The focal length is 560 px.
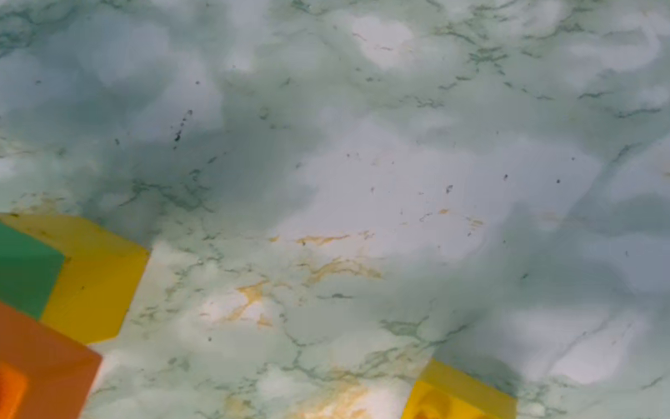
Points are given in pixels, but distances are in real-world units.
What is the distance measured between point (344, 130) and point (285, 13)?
1.86 inches

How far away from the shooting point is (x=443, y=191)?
19.0 cm

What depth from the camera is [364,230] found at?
19.8cm

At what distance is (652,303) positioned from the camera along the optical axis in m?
0.167

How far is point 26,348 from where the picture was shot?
125mm

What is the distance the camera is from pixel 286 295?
0.205m

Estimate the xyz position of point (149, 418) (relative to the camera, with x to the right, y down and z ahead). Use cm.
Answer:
(-6.2, 6.8, 21.8)

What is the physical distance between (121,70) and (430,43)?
11.8 centimetres

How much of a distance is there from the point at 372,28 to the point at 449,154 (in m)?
0.051

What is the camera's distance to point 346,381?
19.7cm

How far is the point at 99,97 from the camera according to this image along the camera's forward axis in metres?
0.232

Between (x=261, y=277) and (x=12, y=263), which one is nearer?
(x=12, y=263)

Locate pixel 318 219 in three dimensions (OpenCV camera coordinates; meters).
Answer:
(-0.003, 0.003, 0.203)

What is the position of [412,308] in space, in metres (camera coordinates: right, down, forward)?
(0.028, 0.031, 0.191)

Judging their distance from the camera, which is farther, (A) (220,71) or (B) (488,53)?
(A) (220,71)

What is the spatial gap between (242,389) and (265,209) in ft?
0.194

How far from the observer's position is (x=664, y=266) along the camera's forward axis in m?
0.166

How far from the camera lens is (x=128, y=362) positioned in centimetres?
22.2

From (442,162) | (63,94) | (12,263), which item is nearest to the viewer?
(12,263)

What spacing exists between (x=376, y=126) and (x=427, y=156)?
2.1cm

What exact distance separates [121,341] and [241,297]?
0.047 m

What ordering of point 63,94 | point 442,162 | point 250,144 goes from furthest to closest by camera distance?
point 63,94 > point 250,144 > point 442,162
